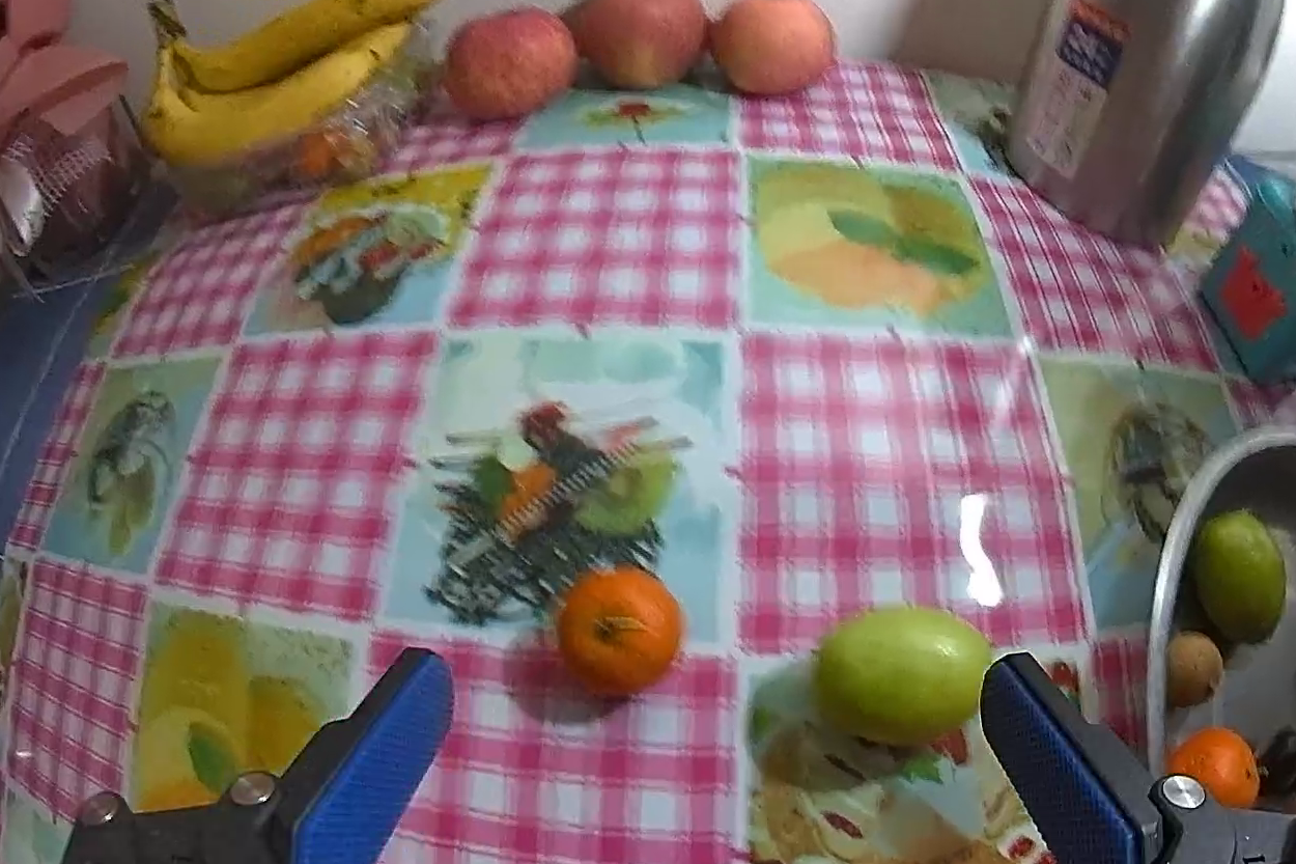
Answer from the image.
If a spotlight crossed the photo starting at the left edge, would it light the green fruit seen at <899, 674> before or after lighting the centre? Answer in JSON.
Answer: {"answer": "after"}
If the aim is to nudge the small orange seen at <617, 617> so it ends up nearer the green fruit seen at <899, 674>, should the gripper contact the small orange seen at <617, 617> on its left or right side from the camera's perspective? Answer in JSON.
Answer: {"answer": "left"}
